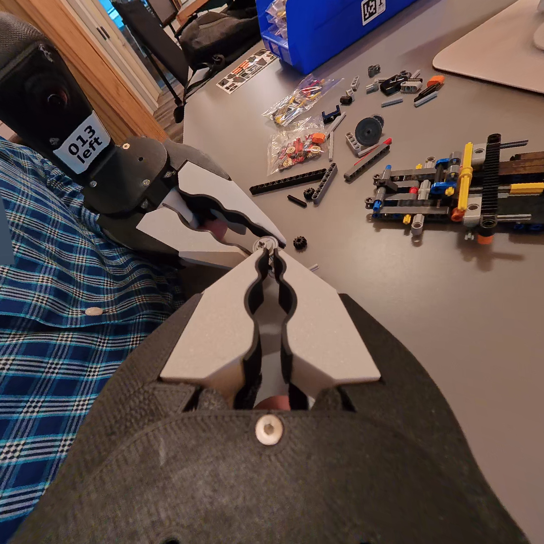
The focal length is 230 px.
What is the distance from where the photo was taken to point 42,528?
0.040 m

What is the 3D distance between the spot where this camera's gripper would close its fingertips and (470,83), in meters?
0.297

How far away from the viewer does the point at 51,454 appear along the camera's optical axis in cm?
12.1

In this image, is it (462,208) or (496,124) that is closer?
(462,208)

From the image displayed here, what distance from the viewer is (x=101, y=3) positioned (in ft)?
13.590

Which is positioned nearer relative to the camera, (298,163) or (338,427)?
(338,427)

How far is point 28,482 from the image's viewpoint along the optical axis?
0.112m

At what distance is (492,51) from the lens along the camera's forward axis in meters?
0.247

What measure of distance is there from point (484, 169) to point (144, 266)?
305 millimetres

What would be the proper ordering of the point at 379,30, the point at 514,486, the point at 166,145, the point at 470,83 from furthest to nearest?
the point at 379,30 > the point at 470,83 > the point at 166,145 > the point at 514,486

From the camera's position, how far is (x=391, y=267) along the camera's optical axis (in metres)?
0.181

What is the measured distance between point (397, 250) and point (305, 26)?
424 mm

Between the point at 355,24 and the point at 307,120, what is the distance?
0.775 ft

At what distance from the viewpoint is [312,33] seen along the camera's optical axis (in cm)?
37.8

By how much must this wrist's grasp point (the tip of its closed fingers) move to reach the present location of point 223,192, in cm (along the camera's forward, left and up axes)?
(1.8, 3.7, 4.5)

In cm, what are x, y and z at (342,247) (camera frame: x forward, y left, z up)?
(20.8, -6.5, 2.2)

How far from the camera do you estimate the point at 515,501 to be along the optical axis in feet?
0.339

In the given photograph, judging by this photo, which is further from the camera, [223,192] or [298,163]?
[298,163]

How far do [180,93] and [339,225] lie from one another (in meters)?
4.868

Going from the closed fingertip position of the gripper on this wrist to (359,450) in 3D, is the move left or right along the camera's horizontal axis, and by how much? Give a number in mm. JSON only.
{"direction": "right", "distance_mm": 17}

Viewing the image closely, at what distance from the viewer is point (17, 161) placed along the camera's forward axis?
0.240 metres

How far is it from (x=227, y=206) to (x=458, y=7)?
0.469m

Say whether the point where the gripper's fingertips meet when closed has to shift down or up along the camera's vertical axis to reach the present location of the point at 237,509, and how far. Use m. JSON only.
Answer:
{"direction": "down", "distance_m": 0.056}

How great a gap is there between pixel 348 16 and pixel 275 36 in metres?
0.152

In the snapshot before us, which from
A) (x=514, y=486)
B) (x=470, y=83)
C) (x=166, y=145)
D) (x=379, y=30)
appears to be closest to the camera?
(x=514, y=486)

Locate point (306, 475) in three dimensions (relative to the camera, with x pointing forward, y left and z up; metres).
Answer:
(0.043, -0.007, -0.038)

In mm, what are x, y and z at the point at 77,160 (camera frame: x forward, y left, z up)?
(162, 138, 79)
